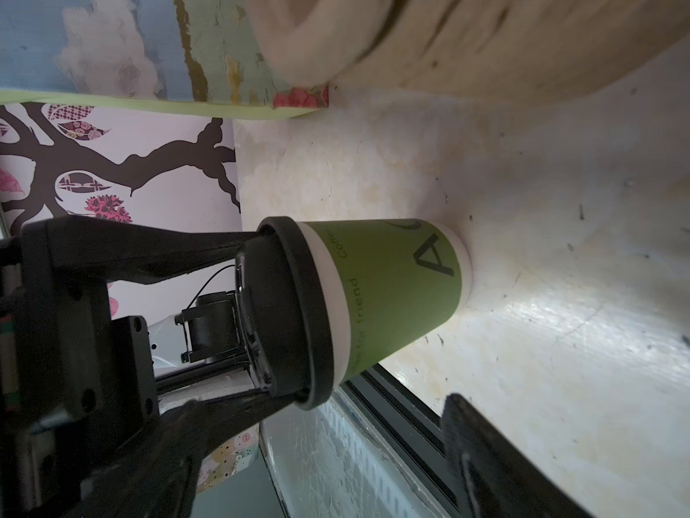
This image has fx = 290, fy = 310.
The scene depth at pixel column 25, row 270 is 9.7 centimetres.
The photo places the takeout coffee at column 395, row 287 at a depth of 13.7 centimetres.
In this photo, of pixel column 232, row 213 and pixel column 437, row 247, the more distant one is pixel column 232, row 213.
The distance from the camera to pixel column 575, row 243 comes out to 13.3 centimetres.
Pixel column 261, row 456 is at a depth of 80.8 centimetres.
